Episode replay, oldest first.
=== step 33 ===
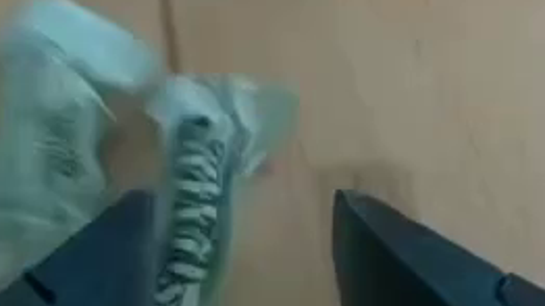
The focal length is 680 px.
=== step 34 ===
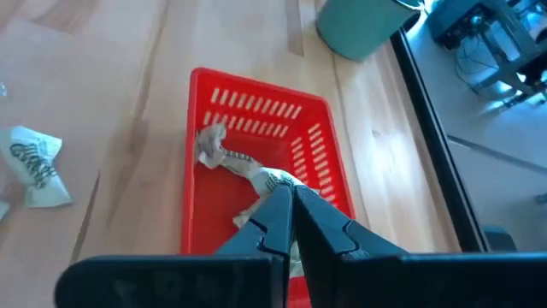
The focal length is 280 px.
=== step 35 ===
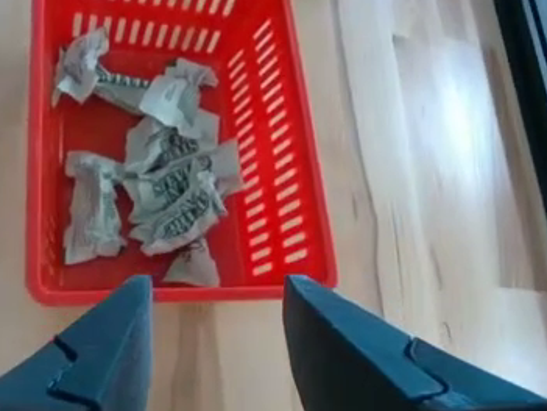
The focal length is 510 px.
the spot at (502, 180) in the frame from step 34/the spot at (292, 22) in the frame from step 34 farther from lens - the spot at (502, 180) in the frame from step 34
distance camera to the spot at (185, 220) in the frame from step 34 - 14.1 cm
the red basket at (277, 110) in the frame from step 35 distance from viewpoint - 23.5 cm
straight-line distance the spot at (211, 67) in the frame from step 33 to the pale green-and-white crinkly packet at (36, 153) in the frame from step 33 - 3.7 cm
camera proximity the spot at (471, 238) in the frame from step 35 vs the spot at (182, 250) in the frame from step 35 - the spot at (182, 250) in the frame from step 35
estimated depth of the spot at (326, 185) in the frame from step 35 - 28.5 cm
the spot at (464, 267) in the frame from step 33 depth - 8.1 cm
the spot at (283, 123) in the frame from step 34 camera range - 24.3 cm
